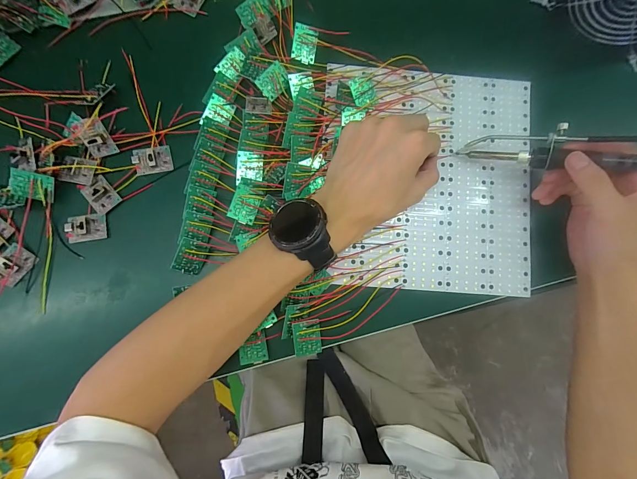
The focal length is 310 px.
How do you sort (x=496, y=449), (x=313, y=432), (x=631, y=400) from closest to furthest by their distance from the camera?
(x=631, y=400), (x=313, y=432), (x=496, y=449)

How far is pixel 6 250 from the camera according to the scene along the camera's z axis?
11.73 inches

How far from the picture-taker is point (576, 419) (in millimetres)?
309

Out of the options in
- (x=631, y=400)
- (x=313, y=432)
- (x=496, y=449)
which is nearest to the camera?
(x=631, y=400)

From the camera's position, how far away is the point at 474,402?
1020 mm

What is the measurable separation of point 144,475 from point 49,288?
0.673 ft

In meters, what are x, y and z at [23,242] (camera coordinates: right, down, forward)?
(-0.286, 0.003, 0.300)

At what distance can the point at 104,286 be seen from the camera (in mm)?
305

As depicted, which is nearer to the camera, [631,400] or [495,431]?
[631,400]

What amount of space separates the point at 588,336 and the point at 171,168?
453 mm

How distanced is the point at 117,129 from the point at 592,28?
0.53 m

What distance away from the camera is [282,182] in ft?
1.00

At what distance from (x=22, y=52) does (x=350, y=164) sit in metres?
0.37

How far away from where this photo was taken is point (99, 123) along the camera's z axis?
299mm

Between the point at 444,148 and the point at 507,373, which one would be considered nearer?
the point at 444,148

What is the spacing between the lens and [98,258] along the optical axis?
0.30 metres

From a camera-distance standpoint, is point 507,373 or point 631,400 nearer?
point 631,400

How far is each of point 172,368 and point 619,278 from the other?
395 millimetres

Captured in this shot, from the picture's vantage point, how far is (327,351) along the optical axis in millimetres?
432

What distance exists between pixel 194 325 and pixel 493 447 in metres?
1.18

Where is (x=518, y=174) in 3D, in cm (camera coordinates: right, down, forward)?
(21.9, -7.2, 33.9)

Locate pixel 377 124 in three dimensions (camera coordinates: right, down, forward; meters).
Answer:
(0.050, -0.096, 0.258)

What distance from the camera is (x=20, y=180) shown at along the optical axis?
295 millimetres
